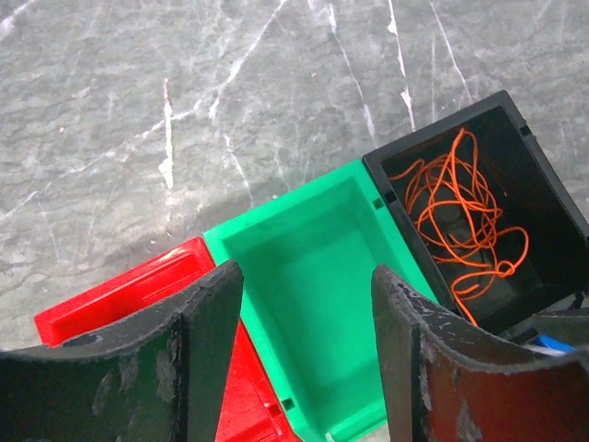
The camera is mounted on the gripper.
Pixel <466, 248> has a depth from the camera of 0.335 meters.
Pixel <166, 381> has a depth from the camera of 0.078 meters.
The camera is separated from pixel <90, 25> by 0.392 meters.
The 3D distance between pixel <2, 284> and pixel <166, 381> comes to 0.355 meters.
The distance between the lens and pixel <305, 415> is 0.248 meters.
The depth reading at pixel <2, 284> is 0.353 meters.
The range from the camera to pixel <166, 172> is 0.363 meters.
